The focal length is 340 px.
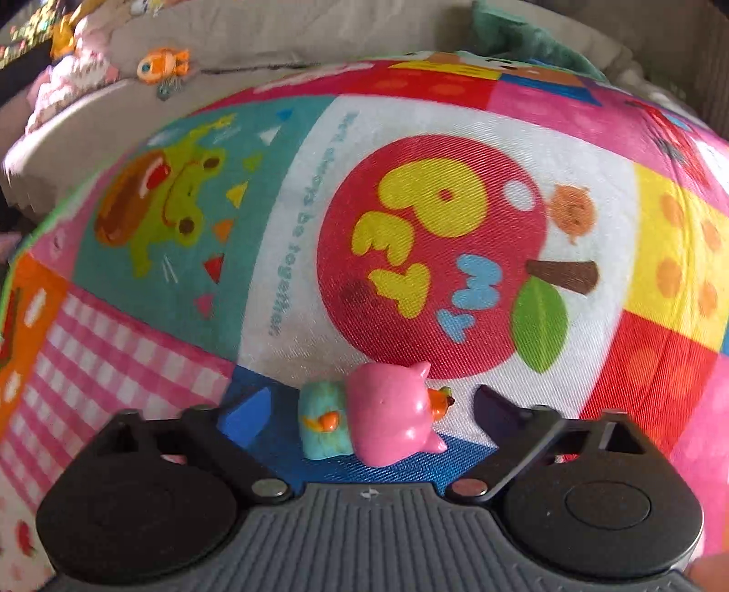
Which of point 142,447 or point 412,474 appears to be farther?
point 412,474

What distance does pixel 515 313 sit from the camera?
0.511ft

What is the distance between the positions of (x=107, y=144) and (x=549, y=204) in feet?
3.197

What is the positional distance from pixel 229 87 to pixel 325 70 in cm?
67.3

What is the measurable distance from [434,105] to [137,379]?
255mm

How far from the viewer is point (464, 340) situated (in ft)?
0.531

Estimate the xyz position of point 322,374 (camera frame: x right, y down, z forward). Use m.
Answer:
(-0.025, 0.035, 0.176)

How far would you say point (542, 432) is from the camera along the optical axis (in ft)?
0.242

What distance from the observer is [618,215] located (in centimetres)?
14.2

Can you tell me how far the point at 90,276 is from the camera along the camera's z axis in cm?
20.6

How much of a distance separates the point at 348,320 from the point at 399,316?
0.085 ft

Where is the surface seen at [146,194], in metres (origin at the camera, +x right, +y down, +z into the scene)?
(-0.166, -0.084, 0.201)

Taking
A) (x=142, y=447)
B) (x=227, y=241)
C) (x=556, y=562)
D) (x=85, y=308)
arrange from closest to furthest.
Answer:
(x=556, y=562) → (x=142, y=447) → (x=227, y=241) → (x=85, y=308)

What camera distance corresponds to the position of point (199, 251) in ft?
0.609

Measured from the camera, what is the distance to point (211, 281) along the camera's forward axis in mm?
184

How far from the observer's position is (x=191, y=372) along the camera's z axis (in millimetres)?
183

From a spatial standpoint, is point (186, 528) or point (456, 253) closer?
point (186, 528)

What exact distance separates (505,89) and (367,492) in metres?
0.253

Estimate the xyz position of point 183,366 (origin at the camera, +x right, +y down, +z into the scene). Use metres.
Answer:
(-0.115, 0.036, 0.185)

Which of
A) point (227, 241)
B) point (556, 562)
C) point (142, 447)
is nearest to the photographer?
point (556, 562)

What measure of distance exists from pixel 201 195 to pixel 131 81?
121.0 centimetres

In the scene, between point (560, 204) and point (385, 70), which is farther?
point (385, 70)

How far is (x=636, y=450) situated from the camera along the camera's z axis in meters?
0.062
